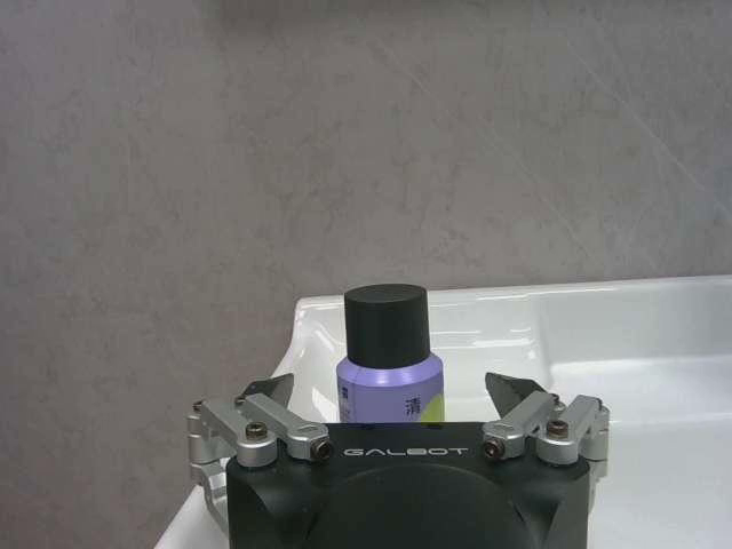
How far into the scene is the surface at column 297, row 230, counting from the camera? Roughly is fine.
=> 43 centimetres
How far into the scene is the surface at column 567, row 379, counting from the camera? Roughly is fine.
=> 38 centimetres
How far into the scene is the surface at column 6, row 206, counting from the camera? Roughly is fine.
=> 44 centimetres
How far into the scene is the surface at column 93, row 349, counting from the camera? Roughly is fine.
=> 46 centimetres
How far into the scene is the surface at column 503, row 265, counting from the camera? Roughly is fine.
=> 42 centimetres
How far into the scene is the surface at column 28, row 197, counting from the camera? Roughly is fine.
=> 44 centimetres
